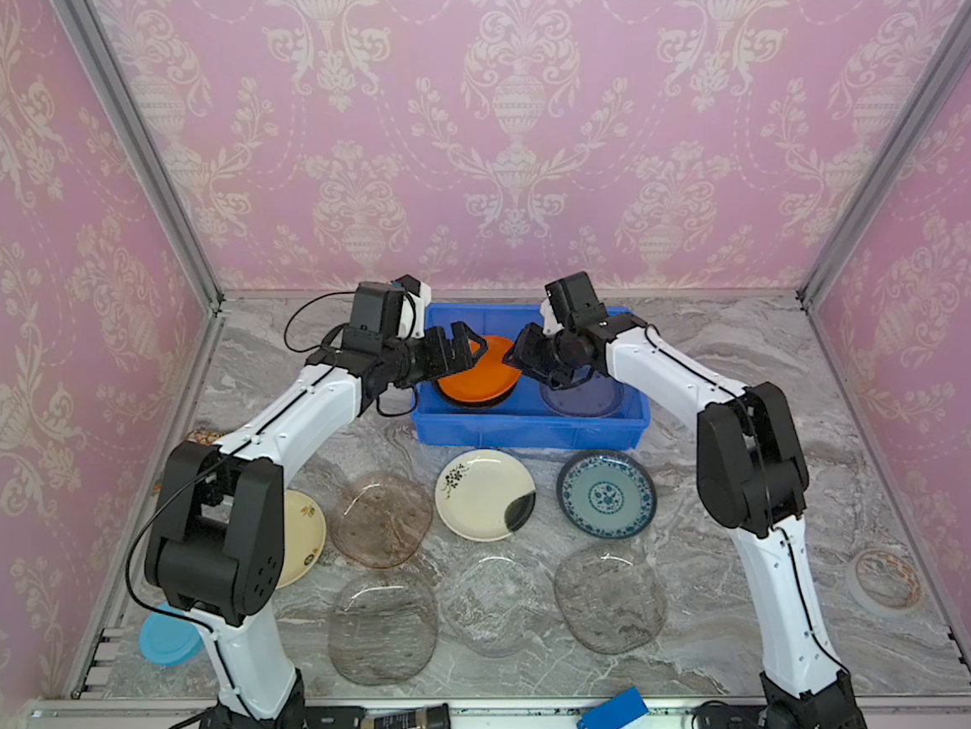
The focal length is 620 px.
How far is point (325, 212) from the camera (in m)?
1.13
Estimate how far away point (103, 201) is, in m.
0.93
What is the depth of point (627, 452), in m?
1.01
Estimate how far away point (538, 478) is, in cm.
97.9
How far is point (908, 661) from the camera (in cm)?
81.4
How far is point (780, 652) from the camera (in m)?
0.65
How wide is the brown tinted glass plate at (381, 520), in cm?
14.5
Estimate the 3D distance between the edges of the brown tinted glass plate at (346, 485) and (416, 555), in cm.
15.9
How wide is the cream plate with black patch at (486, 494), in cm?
15.7
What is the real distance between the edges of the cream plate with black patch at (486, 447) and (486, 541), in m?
0.15
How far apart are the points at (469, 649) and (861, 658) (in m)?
0.51
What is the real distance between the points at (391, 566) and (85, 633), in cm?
44.5
